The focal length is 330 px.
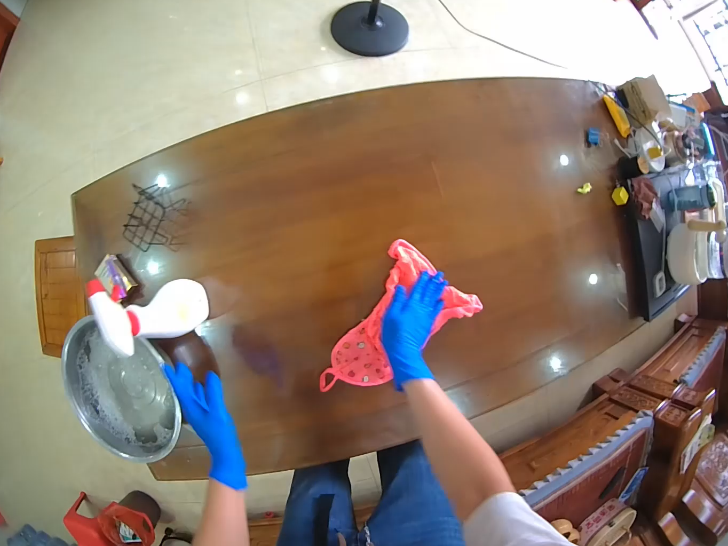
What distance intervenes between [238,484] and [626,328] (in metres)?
0.899

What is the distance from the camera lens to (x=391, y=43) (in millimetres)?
1088

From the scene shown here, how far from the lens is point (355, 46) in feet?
3.531

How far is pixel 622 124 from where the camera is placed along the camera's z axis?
0.611 metres

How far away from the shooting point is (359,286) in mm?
582

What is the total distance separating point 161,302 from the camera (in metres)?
0.393

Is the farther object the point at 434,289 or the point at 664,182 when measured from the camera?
the point at 664,182

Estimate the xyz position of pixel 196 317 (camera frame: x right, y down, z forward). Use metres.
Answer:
(-0.272, 0.075, 0.484)

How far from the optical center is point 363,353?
0.556 m

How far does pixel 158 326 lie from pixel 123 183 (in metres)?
0.353

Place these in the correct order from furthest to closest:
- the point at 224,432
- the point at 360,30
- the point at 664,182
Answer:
1. the point at 360,30
2. the point at 664,182
3. the point at 224,432

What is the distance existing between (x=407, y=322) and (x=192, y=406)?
338mm

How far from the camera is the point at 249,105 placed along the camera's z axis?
1.013 meters

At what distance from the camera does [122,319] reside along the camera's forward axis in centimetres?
28.8

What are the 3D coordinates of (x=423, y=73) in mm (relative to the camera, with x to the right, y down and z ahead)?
(241, -792, 1121)

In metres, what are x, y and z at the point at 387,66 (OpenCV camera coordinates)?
(0.095, -0.799, 1.096)

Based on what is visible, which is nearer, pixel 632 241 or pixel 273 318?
pixel 273 318

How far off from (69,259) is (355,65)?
1.205 metres

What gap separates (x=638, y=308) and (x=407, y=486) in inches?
28.16

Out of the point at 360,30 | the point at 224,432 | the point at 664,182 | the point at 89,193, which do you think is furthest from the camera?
the point at 360,30

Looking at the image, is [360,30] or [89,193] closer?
[89,193]

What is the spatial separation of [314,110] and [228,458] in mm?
579

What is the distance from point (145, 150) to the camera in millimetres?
983
